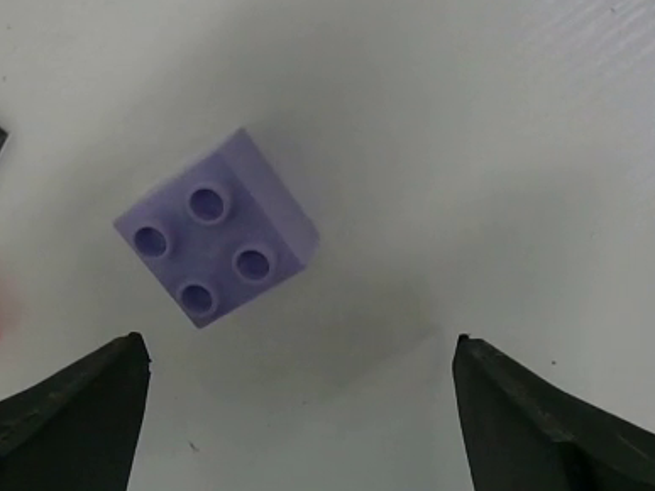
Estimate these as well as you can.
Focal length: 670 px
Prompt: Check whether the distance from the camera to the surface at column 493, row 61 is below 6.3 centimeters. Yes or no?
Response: No

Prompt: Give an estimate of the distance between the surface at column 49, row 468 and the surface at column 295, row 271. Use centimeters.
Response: It's about 6.3 centimeters.

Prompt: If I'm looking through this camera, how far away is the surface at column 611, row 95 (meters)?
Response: Somewhere near 0.137 meters.

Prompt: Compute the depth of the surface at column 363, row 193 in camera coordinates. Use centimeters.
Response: Roughly 15.3 centimeters.

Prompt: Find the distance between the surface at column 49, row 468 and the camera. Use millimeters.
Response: That's 98 millimeters.

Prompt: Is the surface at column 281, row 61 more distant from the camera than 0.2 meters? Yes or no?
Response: No

